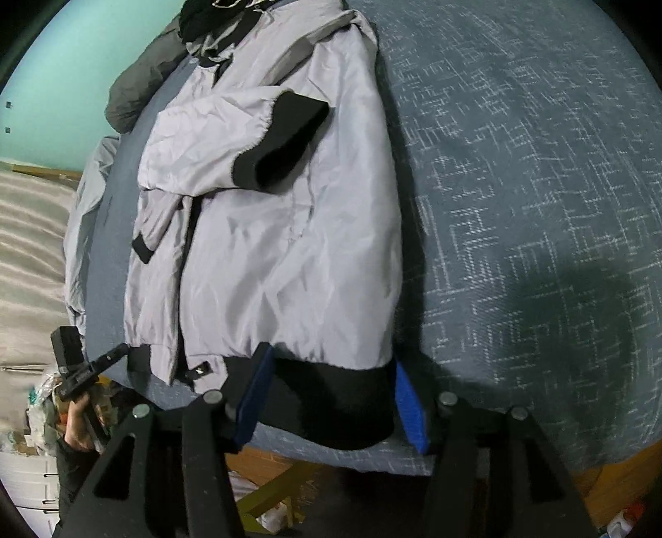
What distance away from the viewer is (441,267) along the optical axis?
0.329 ft

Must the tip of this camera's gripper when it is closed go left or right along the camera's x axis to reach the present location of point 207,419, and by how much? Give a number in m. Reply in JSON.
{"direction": "left", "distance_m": 0.038}

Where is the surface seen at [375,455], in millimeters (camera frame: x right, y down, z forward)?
(24, 87, 107)

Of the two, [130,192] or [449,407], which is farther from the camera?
[130,192]

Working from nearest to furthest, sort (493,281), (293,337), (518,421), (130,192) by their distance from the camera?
(518,421), (493,281), (293,337), (130,192)

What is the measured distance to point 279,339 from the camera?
0.12 metres

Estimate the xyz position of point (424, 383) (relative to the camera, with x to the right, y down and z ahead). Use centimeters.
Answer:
(3.4, 3.5, 8.2)

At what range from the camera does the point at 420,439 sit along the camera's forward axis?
2.47 inches

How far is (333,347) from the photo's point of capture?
0.10 meters

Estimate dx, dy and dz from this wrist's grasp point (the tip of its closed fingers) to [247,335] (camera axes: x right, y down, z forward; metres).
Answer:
(-0.045, -0.009, 0.004)

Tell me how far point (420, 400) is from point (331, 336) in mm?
44

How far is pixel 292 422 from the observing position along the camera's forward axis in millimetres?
114

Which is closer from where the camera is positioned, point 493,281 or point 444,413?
point 444,413

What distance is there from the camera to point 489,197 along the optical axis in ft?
0.29

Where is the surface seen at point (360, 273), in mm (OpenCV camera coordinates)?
(12, -4, 95)

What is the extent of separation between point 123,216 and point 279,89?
2.039ft

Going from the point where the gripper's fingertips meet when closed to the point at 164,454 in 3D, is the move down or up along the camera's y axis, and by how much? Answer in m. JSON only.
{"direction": "down", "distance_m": 0.018}

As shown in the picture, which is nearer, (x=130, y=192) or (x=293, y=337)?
(x=293, y=337)

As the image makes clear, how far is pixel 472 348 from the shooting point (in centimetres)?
9.0

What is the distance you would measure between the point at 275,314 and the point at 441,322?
0.252 ft

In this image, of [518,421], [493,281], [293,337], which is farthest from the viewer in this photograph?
[293,337]

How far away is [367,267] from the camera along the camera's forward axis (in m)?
0.10

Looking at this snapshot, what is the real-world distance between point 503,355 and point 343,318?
68 mm

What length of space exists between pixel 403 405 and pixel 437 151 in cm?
11.5

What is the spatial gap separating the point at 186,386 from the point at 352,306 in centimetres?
20.2

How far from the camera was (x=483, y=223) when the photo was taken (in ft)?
0.30

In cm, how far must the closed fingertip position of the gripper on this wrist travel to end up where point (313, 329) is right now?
2.8
